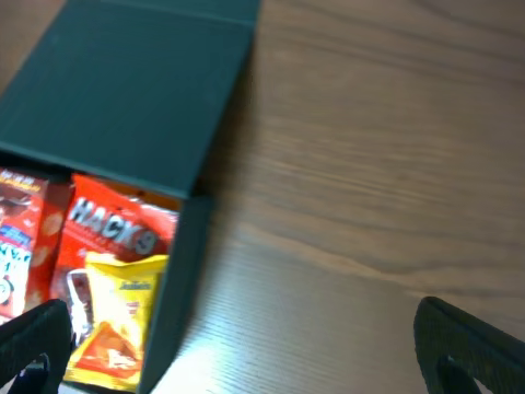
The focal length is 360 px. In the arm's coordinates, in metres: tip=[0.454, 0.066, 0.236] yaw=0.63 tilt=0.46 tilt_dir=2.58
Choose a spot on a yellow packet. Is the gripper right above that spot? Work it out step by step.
Yellow packet: pixel (105, 362)
Where the gripper would land: (285, 231)
Gap right in the image ≈ -0.139 m
Gap up in the image ≈ -0.102 m
Image right, in the arm's axes = (cos(yaw), sin(yaw)) = (cos(0.63), sin(0.63)) = (0.808, 0.589)
Image up, in the arm's axes = (-sin(yaw), cos(yaw)) = (-0.589, 0.808)
Move = gap right × image right + gap up × image up = -0.139 × (0.808, 0.589) + (-0.102) × (-0.589, 0.808) = (-0.052, -0.164) m
New position = tip + move = (0.454, 0.066) + (-0.052, -0.164) = (0.402, -0.098) m
Length of the move = √((-0.052)² + (-0.164)²) = 0.172 m
Lined up (within 0.02 m)? 0.172 ≥ 0.02, so no
